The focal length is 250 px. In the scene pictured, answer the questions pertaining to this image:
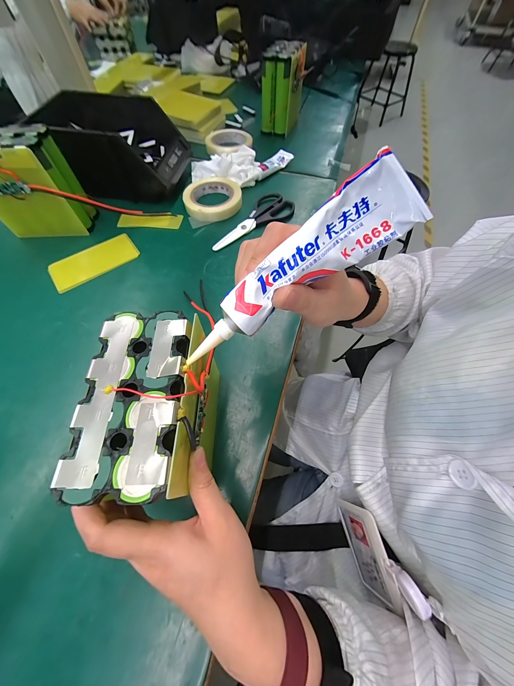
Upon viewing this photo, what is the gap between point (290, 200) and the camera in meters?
0.50

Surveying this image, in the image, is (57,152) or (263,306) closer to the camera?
(263,306)

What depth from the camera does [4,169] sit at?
365 millimetres

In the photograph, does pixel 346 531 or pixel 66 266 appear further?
pixel 66 266

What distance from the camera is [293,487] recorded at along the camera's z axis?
442 mm

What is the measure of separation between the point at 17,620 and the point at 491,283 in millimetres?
523

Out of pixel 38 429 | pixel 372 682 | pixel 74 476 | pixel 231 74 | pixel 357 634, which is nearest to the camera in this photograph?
pixel 74 476

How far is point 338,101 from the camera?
79.6cm

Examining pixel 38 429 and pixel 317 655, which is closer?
pixel 317 655

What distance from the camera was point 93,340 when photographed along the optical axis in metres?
0.36

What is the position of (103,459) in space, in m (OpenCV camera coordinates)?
(-0.097, 0.074, 0.158)

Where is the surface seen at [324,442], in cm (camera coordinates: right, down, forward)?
(10.6, 15.7, 39.4)

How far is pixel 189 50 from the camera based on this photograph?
2.693 feet

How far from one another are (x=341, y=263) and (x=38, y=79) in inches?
27.28

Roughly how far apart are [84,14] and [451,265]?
1518mm

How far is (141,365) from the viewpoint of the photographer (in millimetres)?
189

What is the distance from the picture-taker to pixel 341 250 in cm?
16.0

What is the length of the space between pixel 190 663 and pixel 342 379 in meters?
0.40

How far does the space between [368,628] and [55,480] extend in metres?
0.27

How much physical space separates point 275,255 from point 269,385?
0.20 meters

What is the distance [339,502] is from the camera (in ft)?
1.08

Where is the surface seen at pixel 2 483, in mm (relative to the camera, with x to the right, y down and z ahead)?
(-283, 156, 278)

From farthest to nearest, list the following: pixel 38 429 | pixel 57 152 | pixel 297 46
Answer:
pixel 297 46, pixel 57 152, pixel 38 429
